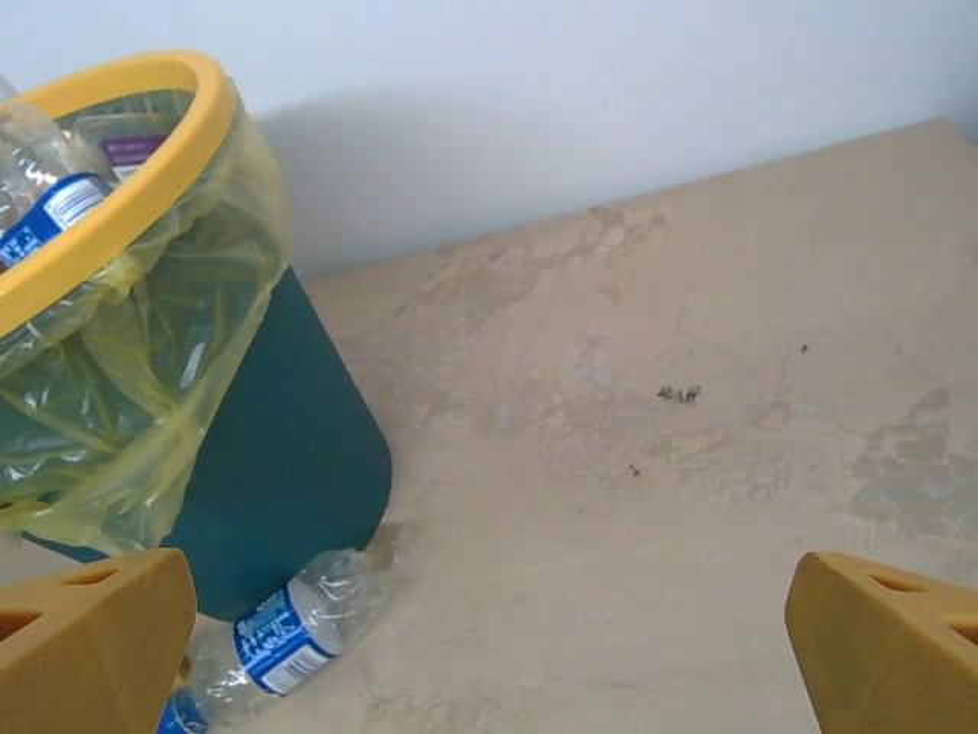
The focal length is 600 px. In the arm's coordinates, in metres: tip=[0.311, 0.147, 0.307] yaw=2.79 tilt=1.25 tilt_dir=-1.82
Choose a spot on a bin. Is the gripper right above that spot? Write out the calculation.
Bin: at (286, 482)
Spot straight below the gripper: below the picture
Error right in the picture ≈ -0.181 m
Error up in the picture ≈ 0.155 m
Picture right, in the arm's axes = (cos(yaw), sin(yaw)) = (cos(2.79), sin(2.79)) = (-0.939, 0.344)
Picture up, in the arm's axes = (-sin(yaw), cos(yaw)) = (-0.344, -0.939)
Move = error right · picture right + error up · picture up = -0.181 · (-0.939, 0.344) + 0.155 · (-0.344, -0.939) = (0.117, -0.208) m
New position = tip + move = (0.311, 0.147) + (0.117, -0.208) = (0.428, -0.061) m
Length of the move = √(0.117² + (-0.208)²) = 0.239 m
Lined up (within 0.02 m)? 0.239 ≥ 0.02, so no
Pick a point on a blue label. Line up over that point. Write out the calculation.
Blue label: at (280, 653)
Spot straight below the gripper: below the picture
Error right in the picture ≈ -0.205 m
Error up in the picture ≈ 0.080 m
Picture right, in the arm's axes = (cos(yaw), sin(yaw)) = (cos(2.79), sin(2.79)) = (-0.939, 0.344)
Picture up, in the arm's axes = (-sin(yaw), cos(yaw)) = (-0.344, -0.939)
Move = error right · picture right + error up · picture up = -0.205 · (-0.939, 0.344) + 0.080 · (-0.344, -0.939) = (0.165, -0.146) m
New position = tip + move = (0.311, 0.147) + (0.165, -0.146) = (0.476, 0.001) m
Length of the move = √(0.165² + (-0.146)²) = 0.220 m
Lined up before moving (within 0.02 m)? 0.220 ≥ 0.02, so no
